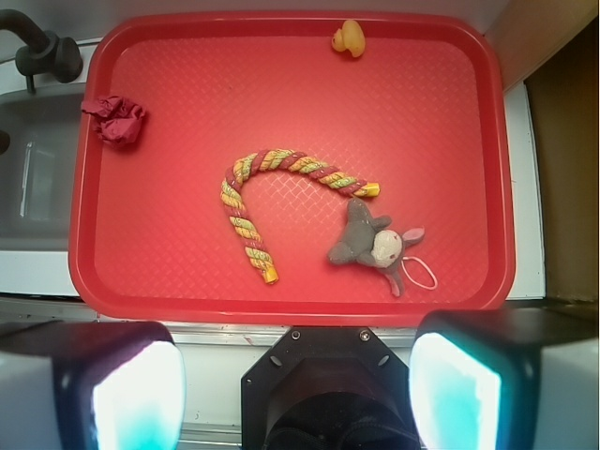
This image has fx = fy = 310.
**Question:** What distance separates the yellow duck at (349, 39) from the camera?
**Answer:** Roughly 11.5 in

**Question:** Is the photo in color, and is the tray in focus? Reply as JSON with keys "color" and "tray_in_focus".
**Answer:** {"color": true, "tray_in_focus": true}

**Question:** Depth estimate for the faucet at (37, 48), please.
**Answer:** Roughly 11.3 in

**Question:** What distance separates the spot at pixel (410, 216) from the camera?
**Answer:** Roughly 11.3 in

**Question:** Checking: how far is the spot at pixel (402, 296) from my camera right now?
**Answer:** Roughly 11.0 in

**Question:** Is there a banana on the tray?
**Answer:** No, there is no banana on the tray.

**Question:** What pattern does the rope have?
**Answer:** Twisted, multicolored spiral stripes

